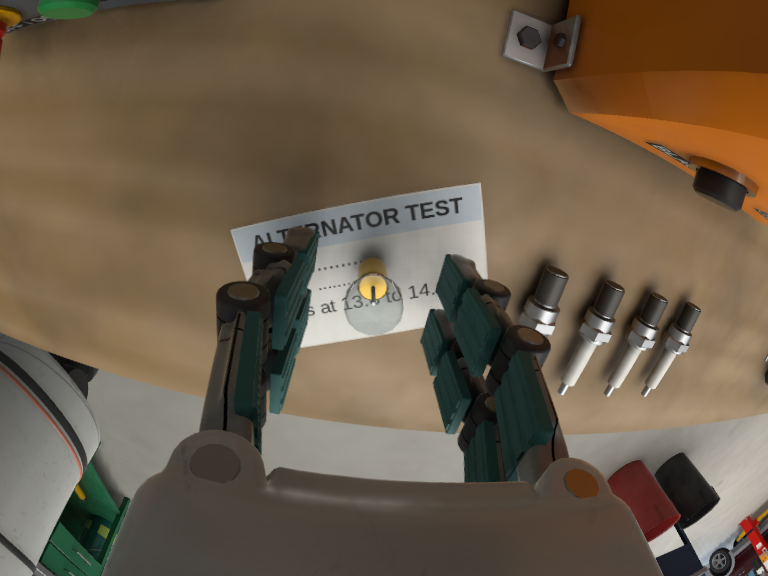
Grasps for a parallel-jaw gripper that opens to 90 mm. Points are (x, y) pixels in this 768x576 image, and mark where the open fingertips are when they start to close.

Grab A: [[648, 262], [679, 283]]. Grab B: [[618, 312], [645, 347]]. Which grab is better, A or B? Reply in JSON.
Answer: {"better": "B", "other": "misses"}

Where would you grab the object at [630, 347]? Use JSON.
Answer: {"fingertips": [[597, 351], [642, 359]]}

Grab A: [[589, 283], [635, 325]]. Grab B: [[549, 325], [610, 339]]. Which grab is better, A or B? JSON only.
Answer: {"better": "B", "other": "blocked"}

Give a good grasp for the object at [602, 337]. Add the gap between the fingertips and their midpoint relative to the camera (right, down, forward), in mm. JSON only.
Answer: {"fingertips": [[541, 341], [612, 343]], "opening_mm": 60, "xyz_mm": [126, 35, 210]}

